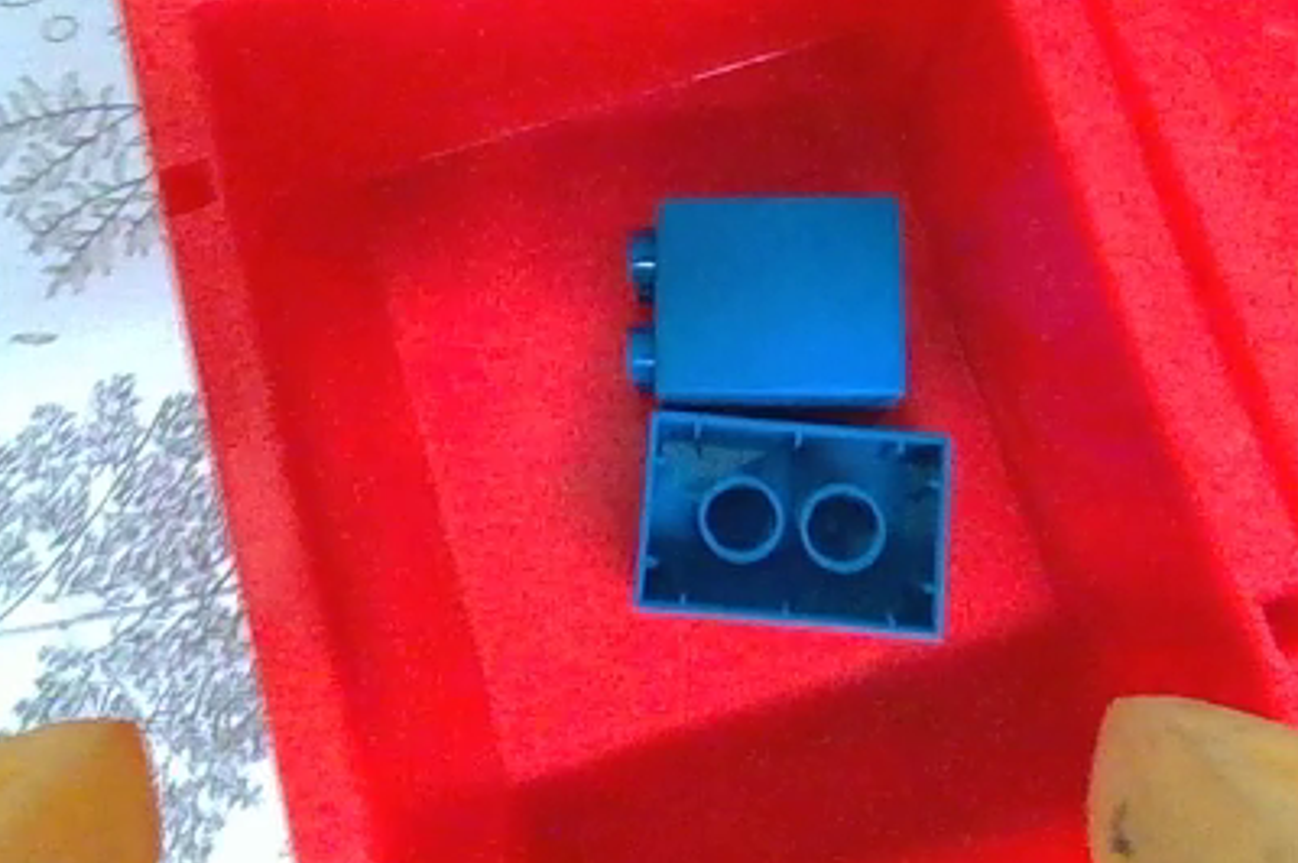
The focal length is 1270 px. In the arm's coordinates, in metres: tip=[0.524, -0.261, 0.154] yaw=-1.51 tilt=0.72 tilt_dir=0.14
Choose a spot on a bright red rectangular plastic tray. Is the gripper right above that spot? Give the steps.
Bright red rectangular plastic tray: at (621, 845)
Where the gripper would land: (672, 702)
Gap right in the picture ≈ -0.008 m
Gap up in the picture ≈ -0.023 m
Picture right, in the arm's axes = (cos(yaw), sin(yaw)) = (cos(-1.51), sin(-1.51)) = (0.061, -0.998)
Picture up, in the arm's axes = (-sin(yaw), cos(yaw)) = (0.998, 0.061)
Move = gap right × picture right + gap up × picture up = -0.008 × (0.061, -0.998) + (-0.023) × (0.998, 0.061) = (-0.023, 0.007) m
Goal = tip + move = (0.524, -0.261) + (-0.023, 0.007) = (0.501, -0.254) m
Length of the move = √((-0.023)² + 0.007²) = 0.024 m
Lined up (within 0.02 m)? 0.024 ≥ 0.02, so no
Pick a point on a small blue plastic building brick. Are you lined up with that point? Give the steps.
Small blue plastic building brick: at (777, 520)
Where the gripper would land: (672, 702)
Gap right in the picture ≈ 0.019 m
Gap up in the picture ≈ 0.029 m
Picture right, in the arm's axes = (cos(yaw), sin(yaw)) = (cos(-1.51), sin(-1.51)) = (0.061, -0.998)
Picture up, in the arm's axes = (-sin(yaw), cos(yaw)) = (0.998, 0.061)
Move = gap right × picture right + gap up × picture up = 0.019 × (0.061, -0.998) + 0.029 × (0.998, 0.061) = (0.030, -0.017) m
Goal = tip + move = (0.524, -0.261) + (0.030, -0.017) = (0.554, -0.278) m
Length of the move = √(0.030² + (-0.017)²) = 0.034 m
Lined up (within 0.02 m)? 0.034 ≥ 0.02, so no
